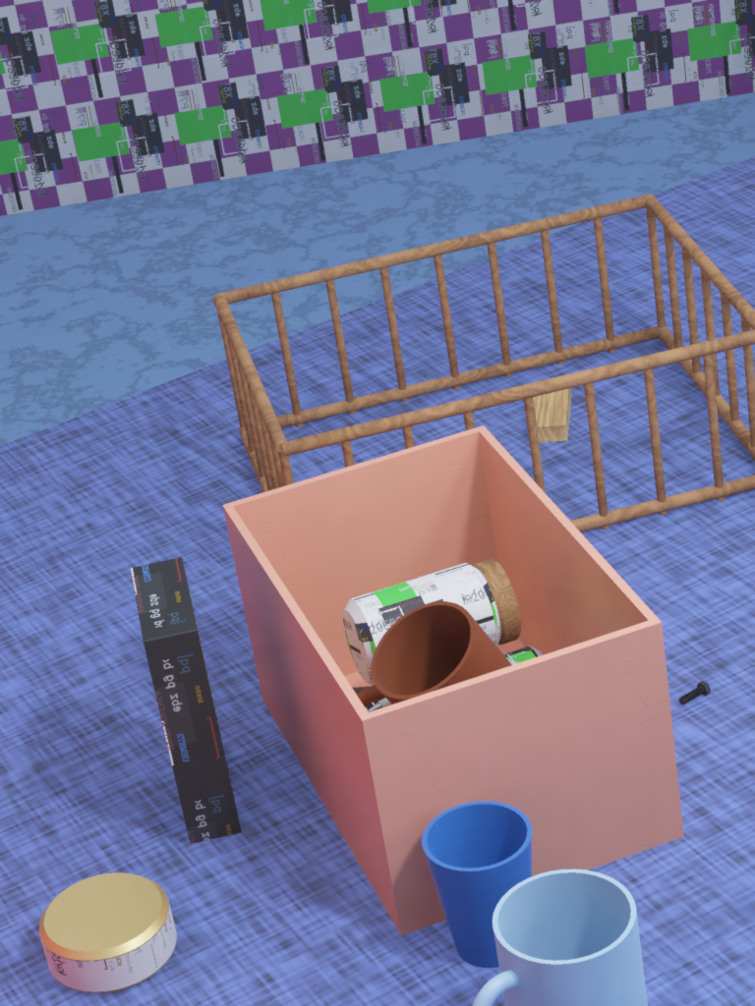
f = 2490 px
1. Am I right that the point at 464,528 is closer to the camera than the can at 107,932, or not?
No.
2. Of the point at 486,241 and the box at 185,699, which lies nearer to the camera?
Should be the box at 185,699.
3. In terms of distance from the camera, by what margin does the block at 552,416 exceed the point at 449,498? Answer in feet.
The block at 552,416 is 1.0 feet farther back.
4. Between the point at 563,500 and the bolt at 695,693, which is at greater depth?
The point at 563,500 is the more distant one.
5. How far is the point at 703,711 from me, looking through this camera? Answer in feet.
The point at 703,711 sits about 5.7 feet away.
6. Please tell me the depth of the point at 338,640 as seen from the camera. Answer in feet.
It's roughly 6.0 feet from the lens.
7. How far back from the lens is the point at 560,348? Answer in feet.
About 7.3 feet.
